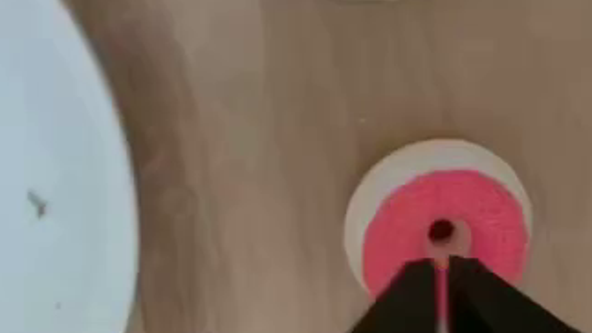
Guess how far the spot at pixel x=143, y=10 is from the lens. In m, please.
Around 0.155 m

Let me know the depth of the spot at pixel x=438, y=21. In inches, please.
Around 5.9 in

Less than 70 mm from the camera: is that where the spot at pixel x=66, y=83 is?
Nope

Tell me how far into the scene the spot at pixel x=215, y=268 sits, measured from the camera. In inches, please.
Around 6.9 in

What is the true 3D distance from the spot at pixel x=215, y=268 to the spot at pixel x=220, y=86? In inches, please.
Around 2.1 in

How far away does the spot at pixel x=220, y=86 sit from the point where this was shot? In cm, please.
Around 15.9 cm

